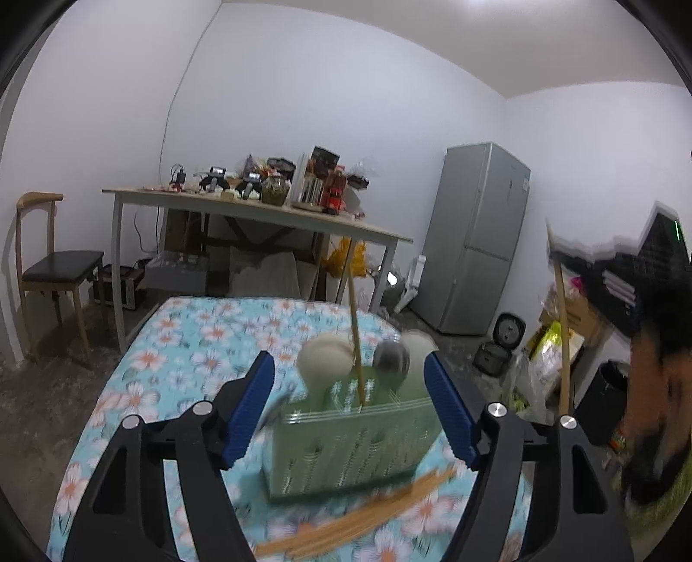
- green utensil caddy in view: 1
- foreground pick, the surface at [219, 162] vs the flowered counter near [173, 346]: the flowered counter near [173, 346]
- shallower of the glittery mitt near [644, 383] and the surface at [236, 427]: can't see any glittery mitt
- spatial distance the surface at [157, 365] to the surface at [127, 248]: 1.92 metres
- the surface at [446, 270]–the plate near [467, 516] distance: plate not found
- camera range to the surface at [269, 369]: 0.11 metres
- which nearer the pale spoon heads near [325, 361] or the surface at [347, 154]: the pale spoon heads near [325, 361]
